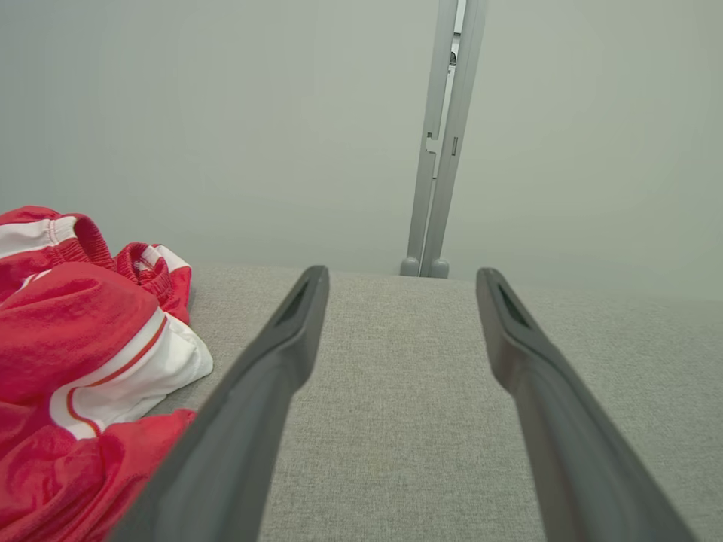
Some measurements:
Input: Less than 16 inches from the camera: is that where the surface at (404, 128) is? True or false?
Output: false
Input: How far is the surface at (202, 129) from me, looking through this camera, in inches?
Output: 26.8 inches
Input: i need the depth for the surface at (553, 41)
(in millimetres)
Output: 596 millimetres
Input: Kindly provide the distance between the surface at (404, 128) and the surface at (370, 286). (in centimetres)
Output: 37.3 centimetres
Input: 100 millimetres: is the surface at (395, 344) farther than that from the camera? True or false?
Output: true
